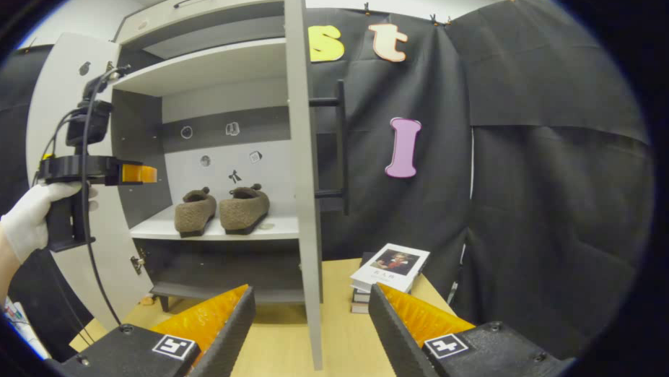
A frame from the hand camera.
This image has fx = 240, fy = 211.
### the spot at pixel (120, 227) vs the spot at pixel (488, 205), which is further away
The spot at pixel (488, 205) is more distant.

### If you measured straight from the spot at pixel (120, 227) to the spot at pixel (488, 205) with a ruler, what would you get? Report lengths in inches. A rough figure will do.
Looks like 52in.

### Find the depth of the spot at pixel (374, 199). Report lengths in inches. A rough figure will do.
Depth: 40in.

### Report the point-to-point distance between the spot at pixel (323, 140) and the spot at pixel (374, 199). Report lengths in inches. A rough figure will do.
Just about 14in.

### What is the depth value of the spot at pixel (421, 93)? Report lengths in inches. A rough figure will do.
The spot at pixel (421, 93) sits about 37in away.

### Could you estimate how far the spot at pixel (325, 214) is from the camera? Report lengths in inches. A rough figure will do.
39in.

